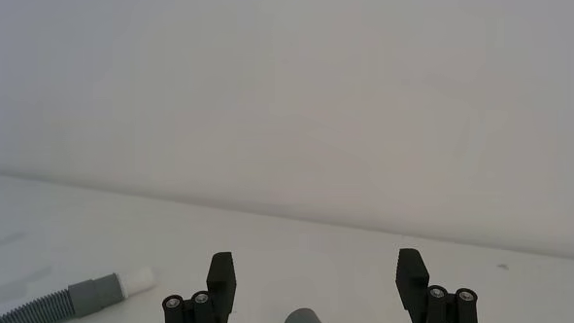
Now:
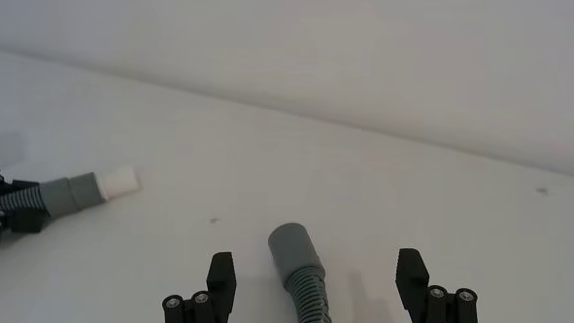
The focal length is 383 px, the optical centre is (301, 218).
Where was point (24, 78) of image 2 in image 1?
[34, 193]
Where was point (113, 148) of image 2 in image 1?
[126, 251]
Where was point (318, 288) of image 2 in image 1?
out of view
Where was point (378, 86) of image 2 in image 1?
[357, 188]
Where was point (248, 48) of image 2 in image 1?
[245, 162]
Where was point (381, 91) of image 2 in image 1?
[360, 192]
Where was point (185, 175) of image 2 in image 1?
[196, 271]
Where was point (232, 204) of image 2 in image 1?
[244, 294]
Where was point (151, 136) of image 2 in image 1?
[160, 239]
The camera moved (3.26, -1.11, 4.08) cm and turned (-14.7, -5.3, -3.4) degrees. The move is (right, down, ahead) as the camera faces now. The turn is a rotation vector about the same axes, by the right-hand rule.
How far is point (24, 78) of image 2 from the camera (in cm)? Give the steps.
Same point in image 1: (34, 193)
Lens distortion: small
Without the rotation = (34, 193) rotated by (14.7, 5.3, 3.4) degrees = (76, 80)
Parallax in x = 76 − 24 = 52 px
Pixels from centre = 76 − 301 = -225 px
Depth = (focal length × move right − pixels from centre × move ahead) ÷ parallax = (383 × 3.26 − (-225) × 4.08) ÷ 52 = (1248.58 − (-918)) ÷ 52 = 2166.58 ÷ 52 = 41.7 cm
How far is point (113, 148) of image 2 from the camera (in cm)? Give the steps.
Same point in image 1: (126, 251)
Lens distortion: small
Without the rotation = (126, 251) rotated by (14.7, 5.3, 3.4) degrees = (167, 143)
Parallax in x = 167 − 113 = 54 px
Pixels from centre = 167 − 301 = -134 px
Depth = (focal length × move right − pixels from centre × move ahead) ÷ parallax = (383 × 3.26 − (-134) × 4.08) ÷ 54 = (1248.58 − (-546.72)) ÷ 54 = 1795.3 ÷ 54 = 33.2 cm
